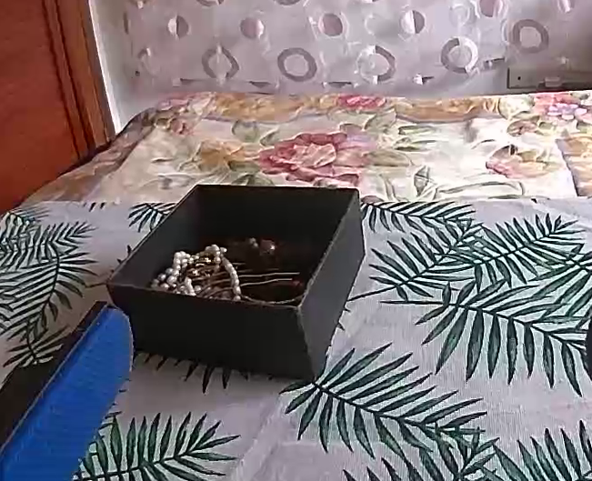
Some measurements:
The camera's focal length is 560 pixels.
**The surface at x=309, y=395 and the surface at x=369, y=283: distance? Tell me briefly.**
Looks like 106 mm.

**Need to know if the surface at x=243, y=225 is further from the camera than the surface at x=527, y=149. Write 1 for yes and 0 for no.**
0

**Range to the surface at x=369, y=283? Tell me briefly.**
388 mm, roughly.

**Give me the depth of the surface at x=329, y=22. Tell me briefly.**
The surface at x=329, y=22 sits about 2088 mm away.

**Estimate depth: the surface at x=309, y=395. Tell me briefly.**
311 mm or so.

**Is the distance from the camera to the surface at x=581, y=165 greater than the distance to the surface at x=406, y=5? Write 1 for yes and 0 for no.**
0

